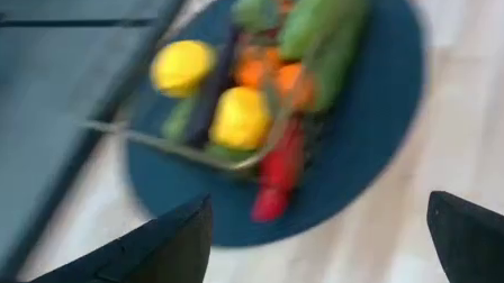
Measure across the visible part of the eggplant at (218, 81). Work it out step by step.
Real span ≈ 13.6 cm
Endpoints: (189, 145), (241, 32)
Span in the image = √((241 − 189)² + (145 − 32)²) = 124 px
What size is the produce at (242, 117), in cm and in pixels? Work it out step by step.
Real span ≈ 5.7 cm
Endpoints: (234, 148), (251, 87)
Span in the image = √((251 − 234)² + (148 − 87)²) = 63 px
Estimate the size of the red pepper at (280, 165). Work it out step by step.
Real span ≈ 9.5 cm
Endpoints: (265, 221), (294, 119)
Span in the image = √((294 − 265)² + (221 − 119)²) = 106 px
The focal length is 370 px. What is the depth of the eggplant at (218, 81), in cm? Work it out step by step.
Distance = focal length × real span ÷ span in the image = 370 × 13.6 ÷ 124 = 40.6 cm
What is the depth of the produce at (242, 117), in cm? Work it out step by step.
Distance = focal length × real span ÷ span in the image = 370 × 5.7 ÷ 63 = 33.5 cm
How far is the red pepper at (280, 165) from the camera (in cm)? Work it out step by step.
Distance = focal length × real span ÷ span in the image = 370 × 9.5 ÷ 106 = 33.2 cm
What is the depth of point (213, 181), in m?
0.385
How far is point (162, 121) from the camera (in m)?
0.459
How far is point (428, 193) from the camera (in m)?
0.296
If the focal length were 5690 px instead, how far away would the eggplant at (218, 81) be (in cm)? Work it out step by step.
Distance = focal length × real span ÷ span in the image = 5690 × 13.6 ÷ 124 = 624.1 cm
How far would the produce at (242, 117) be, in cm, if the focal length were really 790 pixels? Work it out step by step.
Distance = focal length × real span ÷ span in the image = 790 × 5.7 ÷ 63 = 71.5 cm
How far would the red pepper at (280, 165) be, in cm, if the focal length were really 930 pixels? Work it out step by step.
Distance = focal length × real span ÷ span in the image = 930 × 9.5 ÷ 106 = 83.3 cm
